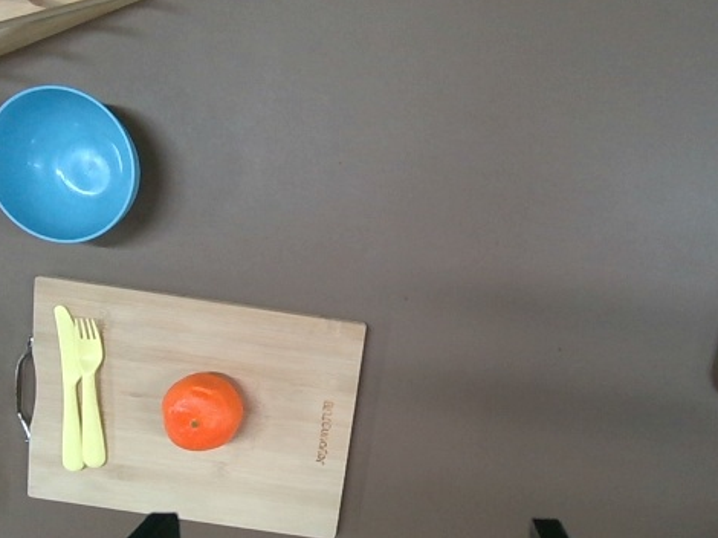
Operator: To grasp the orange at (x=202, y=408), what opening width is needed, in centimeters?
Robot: 7.4
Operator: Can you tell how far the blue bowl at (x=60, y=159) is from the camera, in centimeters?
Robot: 55.3
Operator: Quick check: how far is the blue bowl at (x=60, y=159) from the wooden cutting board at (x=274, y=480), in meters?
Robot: 0.377
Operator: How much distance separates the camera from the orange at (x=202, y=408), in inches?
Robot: 21.5
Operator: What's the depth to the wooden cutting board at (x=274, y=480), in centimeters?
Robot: 62.2
